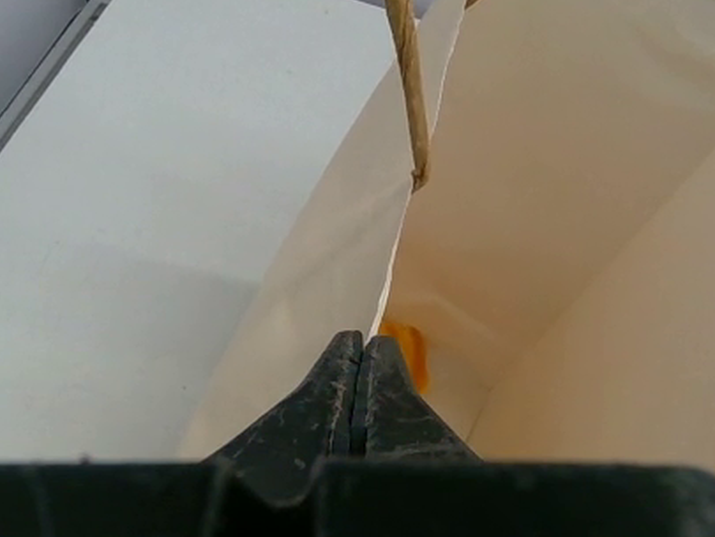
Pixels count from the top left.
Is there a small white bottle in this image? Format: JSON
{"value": false}
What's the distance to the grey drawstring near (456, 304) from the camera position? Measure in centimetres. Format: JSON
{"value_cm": null}
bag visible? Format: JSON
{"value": true}
